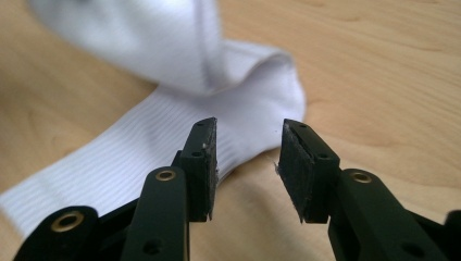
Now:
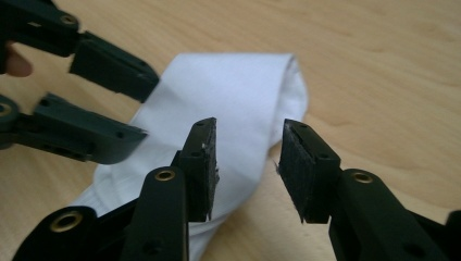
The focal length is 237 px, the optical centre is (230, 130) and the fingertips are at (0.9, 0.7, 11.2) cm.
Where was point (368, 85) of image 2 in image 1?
[342, 57]
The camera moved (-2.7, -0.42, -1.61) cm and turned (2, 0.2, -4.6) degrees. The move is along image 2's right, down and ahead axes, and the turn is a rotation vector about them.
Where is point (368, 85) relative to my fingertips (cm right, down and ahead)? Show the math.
In image 1: (342, 57)
Lens distortion: small
Corrected for the turn = (342, 57) rotated by (-2, -0.2, 4.6) degrees = (345, 75)
Parallax in x = 345 - 368 = -23 px
Pixels from centre = 345 - 230 = 115 px
Depth = (focal length * move right - pixels from centre * move ahead) / parallax = (237 * (-2.7) - 115 * (-1.61)) / (-23) = (-639.9 - (-185.15)) / (-23) = -454.75 / (-23) = 19.8 cm
Right of the camera = (x - centre x) * depth / focal length = (368 - 230) * 19.8 / 237 = 11.5 cm
Down from the camera = (y - centre y) * depth / focal length = (85 - 130) * 19.8 / 237 = -3.8 cm
Offset = (right, down, depth) - fingertips = (11.5, -3.8, 19.8) - (0.9, 0.7, 11.2) = (10.6, -4.5, 8.6) cm
Between the fingers? no
